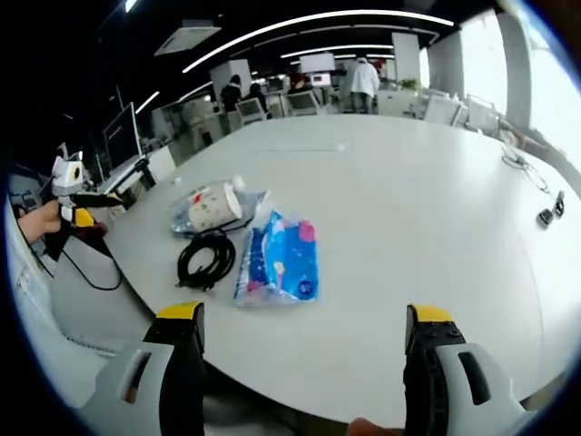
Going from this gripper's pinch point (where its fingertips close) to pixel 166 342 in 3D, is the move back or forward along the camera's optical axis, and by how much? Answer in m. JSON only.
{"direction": "back", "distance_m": 0.068}

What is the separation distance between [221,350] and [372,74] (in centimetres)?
308.8

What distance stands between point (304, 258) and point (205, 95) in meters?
6.043

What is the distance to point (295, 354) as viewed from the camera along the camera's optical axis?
16.4 cm

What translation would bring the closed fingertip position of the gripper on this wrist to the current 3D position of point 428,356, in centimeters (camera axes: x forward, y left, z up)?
(-7.7, -4.0, 0.0)

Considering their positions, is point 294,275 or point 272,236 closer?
point 294,275

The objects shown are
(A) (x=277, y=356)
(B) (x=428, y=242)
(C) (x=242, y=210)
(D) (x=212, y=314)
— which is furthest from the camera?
(C) (x=242, y=210)

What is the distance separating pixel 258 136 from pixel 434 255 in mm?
854

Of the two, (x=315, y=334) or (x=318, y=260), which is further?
(x=318, y=260)

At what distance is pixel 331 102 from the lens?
270.6 centimetres

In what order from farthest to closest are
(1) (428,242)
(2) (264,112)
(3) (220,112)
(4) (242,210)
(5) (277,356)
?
1. (3) (220,112)
2. (2) (264,112)
3. (4) (242,210)
4. (1) (428,242)
5. (5) (277,356)

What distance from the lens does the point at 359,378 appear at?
133mm

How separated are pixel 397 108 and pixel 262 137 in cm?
272.2

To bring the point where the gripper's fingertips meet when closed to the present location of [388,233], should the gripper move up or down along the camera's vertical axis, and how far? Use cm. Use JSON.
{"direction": "up", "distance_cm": 3.7}

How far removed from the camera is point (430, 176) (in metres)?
0.366

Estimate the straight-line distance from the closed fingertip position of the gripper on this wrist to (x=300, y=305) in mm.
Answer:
91

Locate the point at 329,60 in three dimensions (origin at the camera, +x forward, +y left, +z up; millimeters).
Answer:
(2437, -492, 2816)

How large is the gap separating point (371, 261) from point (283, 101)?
3.928 meters

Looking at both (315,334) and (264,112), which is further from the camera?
(264,112)

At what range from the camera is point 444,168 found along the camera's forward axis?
0.389 meters

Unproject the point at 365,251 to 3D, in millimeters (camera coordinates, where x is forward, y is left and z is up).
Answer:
(252, -87, -40)

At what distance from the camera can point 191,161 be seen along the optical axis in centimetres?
77.7

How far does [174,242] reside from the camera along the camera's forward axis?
0.334m

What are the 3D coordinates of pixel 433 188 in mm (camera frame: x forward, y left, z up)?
(333, -279, 71)

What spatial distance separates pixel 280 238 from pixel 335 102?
3.197 metres

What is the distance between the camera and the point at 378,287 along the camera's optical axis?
0.680 ft

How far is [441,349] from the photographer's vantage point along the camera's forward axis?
5.1 cm
